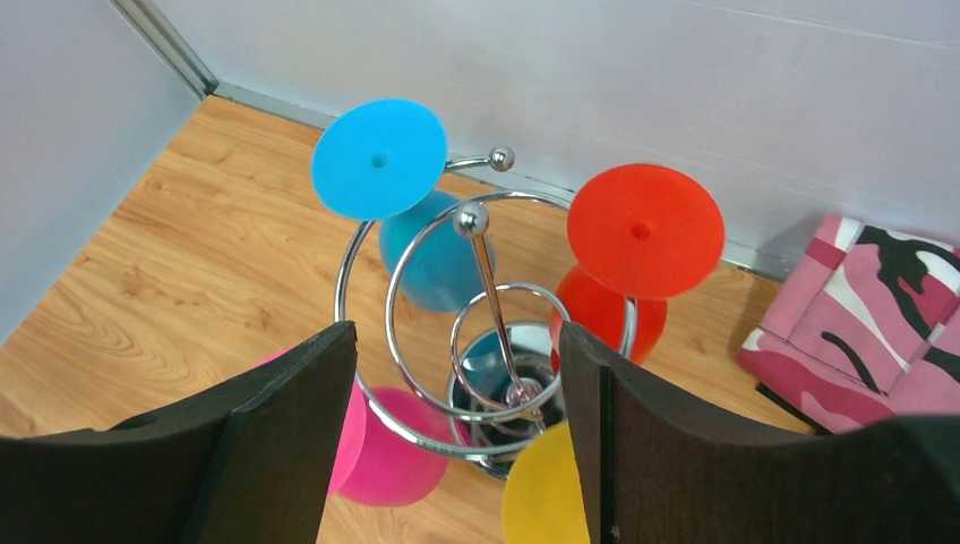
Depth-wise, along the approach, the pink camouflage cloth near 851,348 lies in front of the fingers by 11.3 cm.
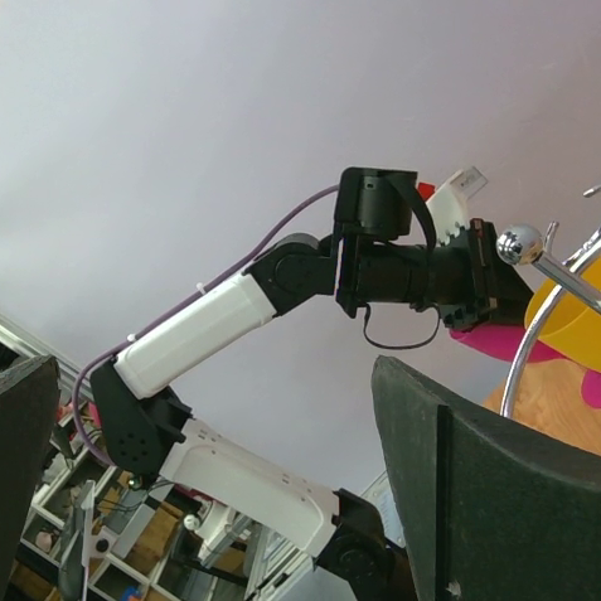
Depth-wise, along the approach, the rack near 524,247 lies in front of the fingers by 4.2 cm.
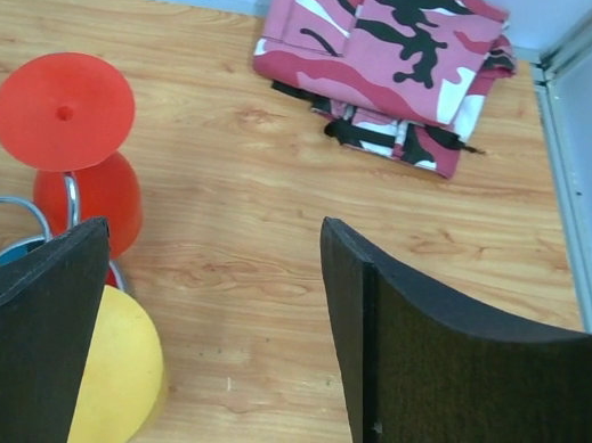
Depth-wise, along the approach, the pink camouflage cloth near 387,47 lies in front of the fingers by 36.2 cm.
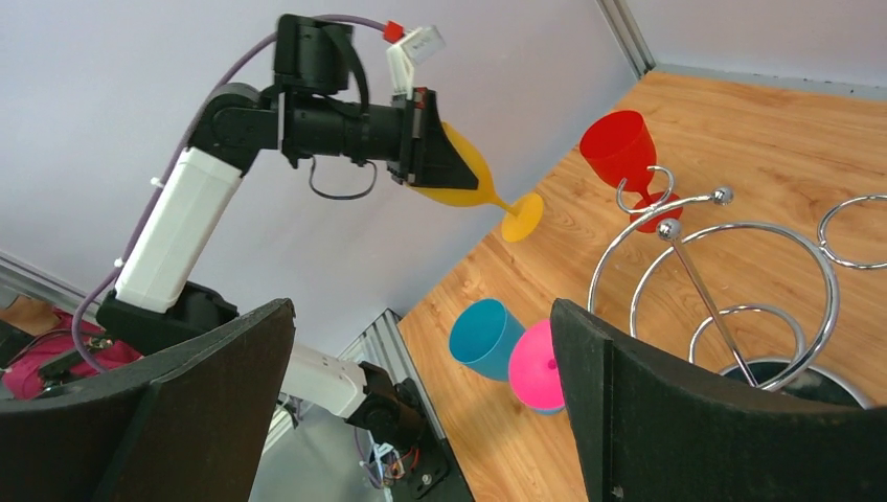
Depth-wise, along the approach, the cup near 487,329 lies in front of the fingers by 20.2 cm.
